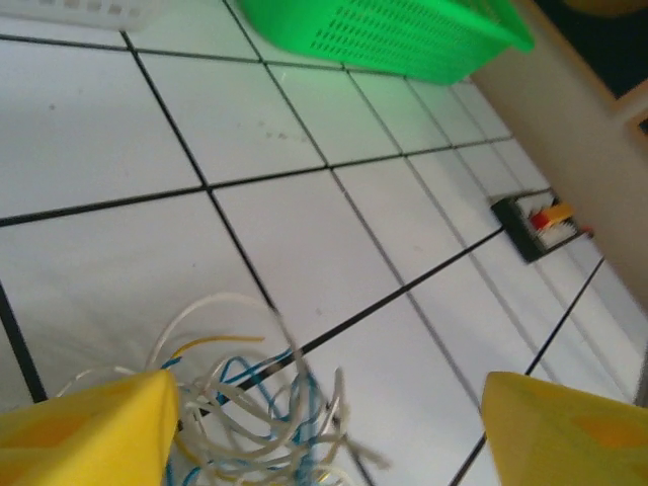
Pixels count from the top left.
- What's the lateral misalignment of the white basket located at column 108, row 14 relative to the jaws? Use m.
- 0.119 m to the left
- What is the two-direction offset between the gripper axis and the green basket located at column 437, row 41? Use m.
- 0.105 m to the right, then 0.078 m up
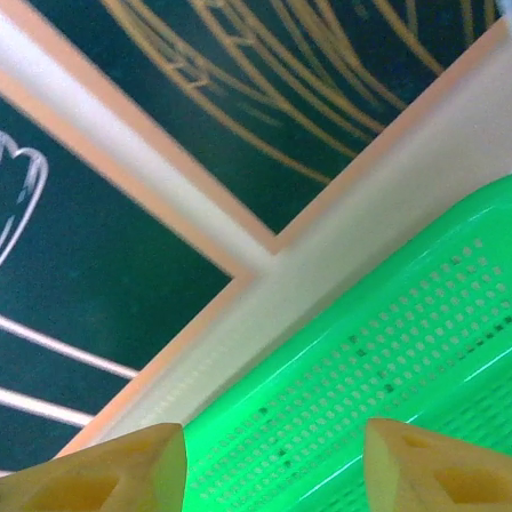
- What's the lateral misalignment of the green basket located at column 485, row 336 relative to the jaws? Use m.
- 0.134 m to the right
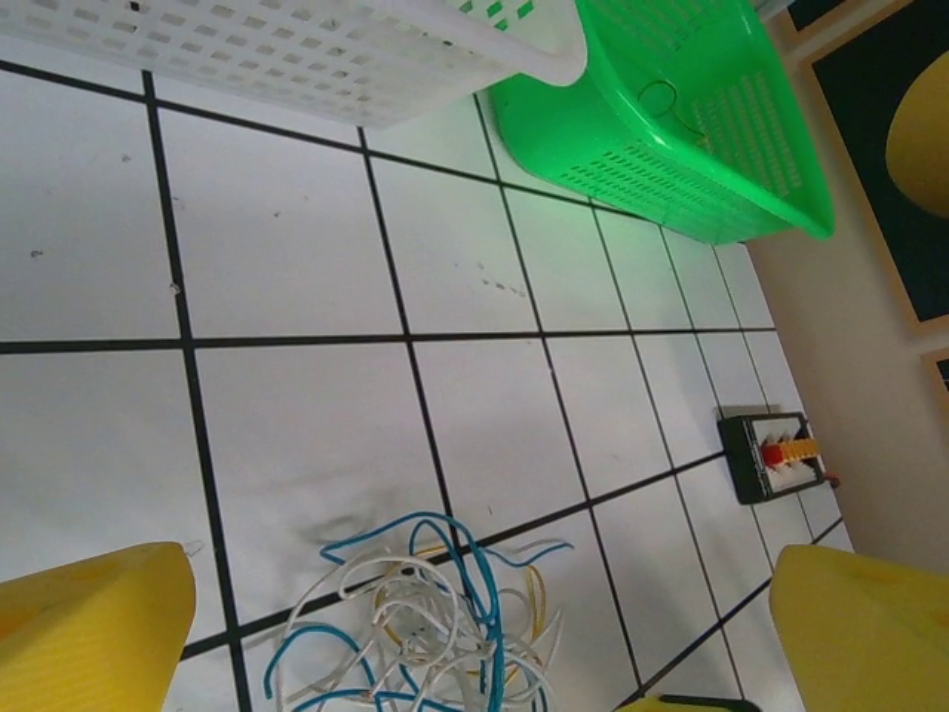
- What's the lateral misalignment of the green basket located at column 709, row 159 relative to the jaws? Use m.
- 0.136 m to the right
